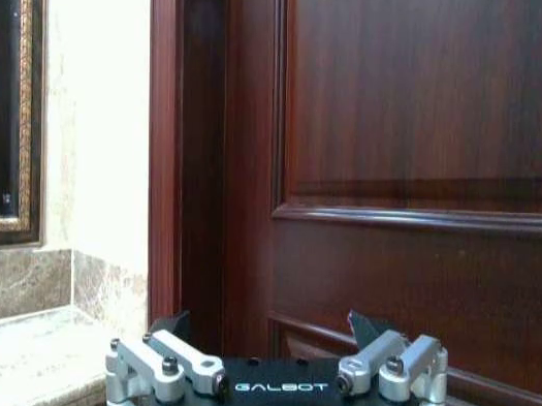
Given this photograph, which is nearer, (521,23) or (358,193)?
(521,23)

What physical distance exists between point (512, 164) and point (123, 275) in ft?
2.075

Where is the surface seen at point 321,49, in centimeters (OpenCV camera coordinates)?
(7.5, -17.2, 50.9)

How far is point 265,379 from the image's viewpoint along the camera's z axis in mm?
134

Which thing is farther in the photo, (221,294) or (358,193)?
(221,294)

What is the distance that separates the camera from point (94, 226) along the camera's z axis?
0.768 m

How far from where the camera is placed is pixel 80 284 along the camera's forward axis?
782mm

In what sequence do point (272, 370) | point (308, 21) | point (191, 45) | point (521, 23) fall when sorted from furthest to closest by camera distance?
point (191, 45) → point (308, 21) → point (521, 23) → point (272, 370)

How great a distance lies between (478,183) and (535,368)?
14.9 centimetres

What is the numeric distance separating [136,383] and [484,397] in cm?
38.4

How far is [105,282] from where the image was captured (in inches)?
27.51

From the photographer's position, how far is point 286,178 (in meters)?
0.547

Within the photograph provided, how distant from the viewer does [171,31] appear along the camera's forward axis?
1.840 feet

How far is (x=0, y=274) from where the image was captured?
0.714 metres

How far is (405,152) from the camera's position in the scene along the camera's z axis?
0.432 m

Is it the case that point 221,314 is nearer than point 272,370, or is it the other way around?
point 272,370

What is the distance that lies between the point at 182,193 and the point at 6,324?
19.19 inches

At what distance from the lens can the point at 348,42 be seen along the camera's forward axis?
483 millimetres

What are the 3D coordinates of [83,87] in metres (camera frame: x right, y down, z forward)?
(-0.478, -0.221, 0.835)

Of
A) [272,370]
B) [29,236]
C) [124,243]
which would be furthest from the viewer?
[29,236]

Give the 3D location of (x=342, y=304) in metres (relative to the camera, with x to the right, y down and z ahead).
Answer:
(0.100, 0.107, 0.480)

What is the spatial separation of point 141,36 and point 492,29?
0.584m

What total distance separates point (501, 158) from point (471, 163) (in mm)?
27
